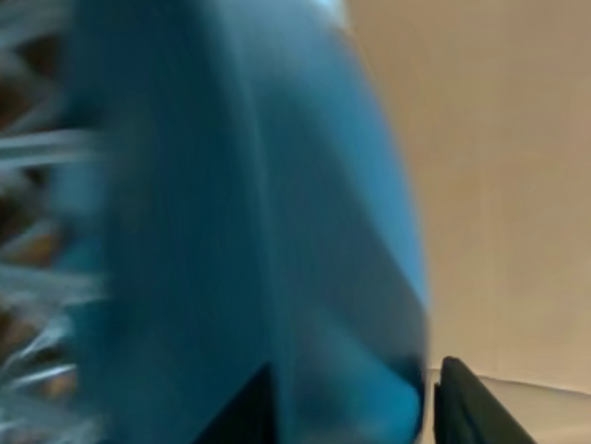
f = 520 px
**Question:** So which is further, the spot at x=434, y=265 or the spot at x=503, y=53?
**Answer:** spot at x=434, y=265

**Question:** Quick one: depth of the spot at x=543, y=122? Give it in centimetres. Digits only.
**Answer:** 33.2

**Question:** Estimate the real-world distance between the spot at x=543, y=122 and the spot at x=434, y=265. Give it in centimetres. Digits only.
**Answer:** 13.3

**Question:** How far would I have to move to get from the spot at x=503, y=53 to the spot at x=476, y=339 in a straight line? Give it in centimetres. Digits only.
**Answer:** 21.0

**Question:** Straight-line distance, the spot at x=537, y=181 to the spot at x=580, y=266? Give it in centimetres. Digits only.
**Answer:** 6.4

**Question:** I need to know: is the spot at x=550, y=314 over 44 cm from the camera?
**Answer:** No

**Question:** The spot at x=580, y=266 and the spot at x=476, y=339: which of them is farther from the lens?
**Answer:** spot at x=476, y=339

**Question:** camera to the spot at x=537, y=181 distance pls
Give it in centimetres. Digits only.
**Answer:** 34.1

